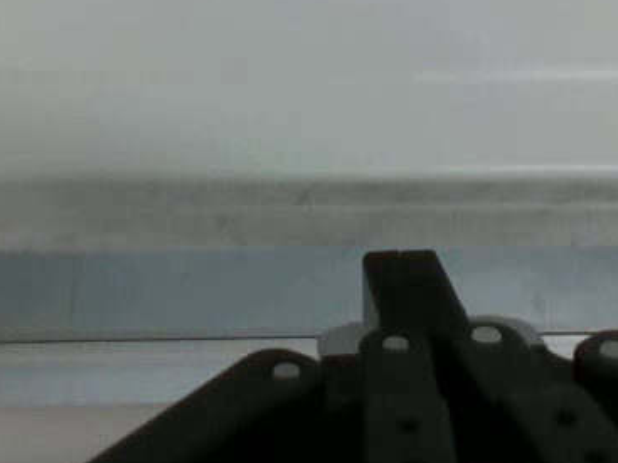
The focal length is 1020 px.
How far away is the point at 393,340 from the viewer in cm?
14.9

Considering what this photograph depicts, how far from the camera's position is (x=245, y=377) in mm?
140

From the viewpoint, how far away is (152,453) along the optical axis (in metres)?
0.124

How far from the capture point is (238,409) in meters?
0.133
